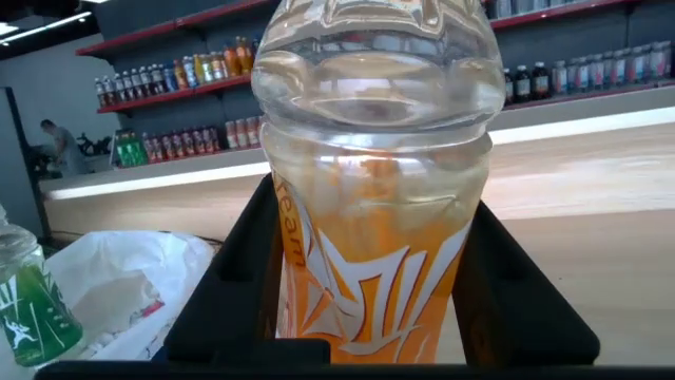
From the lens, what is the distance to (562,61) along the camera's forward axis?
1.83 m

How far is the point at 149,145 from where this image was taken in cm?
235.6

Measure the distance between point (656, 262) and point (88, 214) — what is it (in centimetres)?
114.1

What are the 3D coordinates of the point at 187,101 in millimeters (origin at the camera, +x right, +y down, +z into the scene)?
(-997, -596, 2367)

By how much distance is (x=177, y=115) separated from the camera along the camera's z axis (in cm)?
242.4

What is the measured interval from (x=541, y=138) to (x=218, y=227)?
0.66 metres

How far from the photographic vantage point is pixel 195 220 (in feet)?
2.67

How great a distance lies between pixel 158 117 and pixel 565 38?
2.57 meters

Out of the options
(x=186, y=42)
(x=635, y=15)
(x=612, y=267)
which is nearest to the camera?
(x=612, y=267)

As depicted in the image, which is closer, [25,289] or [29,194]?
[25,289]

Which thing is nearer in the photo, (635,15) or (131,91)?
(635,15)

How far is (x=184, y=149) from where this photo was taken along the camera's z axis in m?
2.31

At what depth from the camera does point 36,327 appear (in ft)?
1.52

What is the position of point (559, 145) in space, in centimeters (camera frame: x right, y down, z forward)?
(34.9, -6.8, 53.2)

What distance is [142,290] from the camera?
0.59 metres

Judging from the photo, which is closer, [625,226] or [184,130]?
[625,226]

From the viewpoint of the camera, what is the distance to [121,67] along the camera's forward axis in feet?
7.74

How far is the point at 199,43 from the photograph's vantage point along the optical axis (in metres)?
2.18

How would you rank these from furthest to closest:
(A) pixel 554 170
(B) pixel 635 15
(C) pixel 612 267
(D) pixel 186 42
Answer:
1. (D) pixel 186 42
2. (B) pixel 635 15
3. (A) pixel 554 170
4. (C) pixel 612 267

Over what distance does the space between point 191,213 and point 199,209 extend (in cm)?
3.0

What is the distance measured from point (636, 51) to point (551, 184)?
66.34 inches

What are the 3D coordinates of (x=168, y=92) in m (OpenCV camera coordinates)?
(-1.072, -0.629, 2.251)

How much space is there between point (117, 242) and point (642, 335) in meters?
0.77
